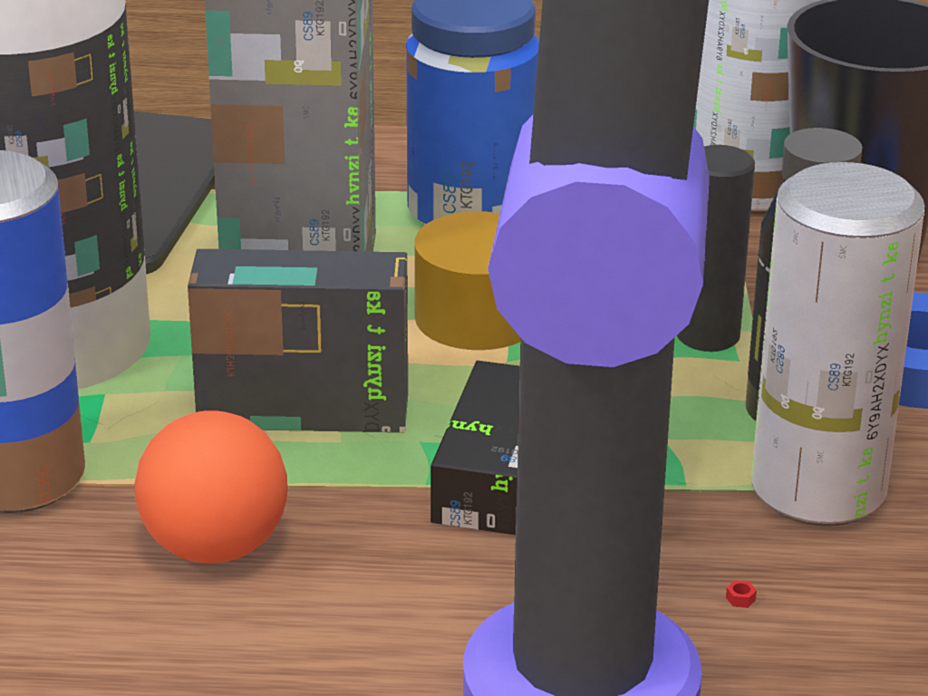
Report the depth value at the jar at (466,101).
The depth is 101.8 centimetres.
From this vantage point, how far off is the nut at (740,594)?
Depth: 83.6 centimetres.
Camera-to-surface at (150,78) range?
It's roughly 292.1 centimetres from the lens.
